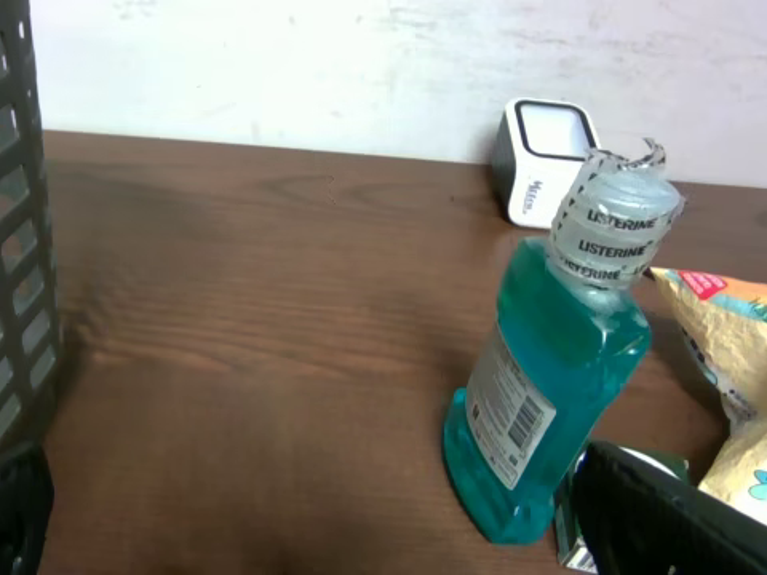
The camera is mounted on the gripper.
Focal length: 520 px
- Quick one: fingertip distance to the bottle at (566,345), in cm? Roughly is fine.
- Around 13 centimeters to the bottle at (566,345).
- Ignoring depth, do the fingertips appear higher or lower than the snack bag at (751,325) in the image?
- In the image, the fingertips appear lower than the snack bag at (751,325).
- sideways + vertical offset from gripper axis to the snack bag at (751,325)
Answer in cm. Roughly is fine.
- You'd move 25 centimeters right and 8 centimeters down.
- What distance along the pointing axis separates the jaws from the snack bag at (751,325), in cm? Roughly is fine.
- Still 19 centimeters.
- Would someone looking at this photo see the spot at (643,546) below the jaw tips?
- Yes.
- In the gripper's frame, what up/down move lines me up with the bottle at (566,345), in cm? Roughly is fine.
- You'd move 3 centimeters down.
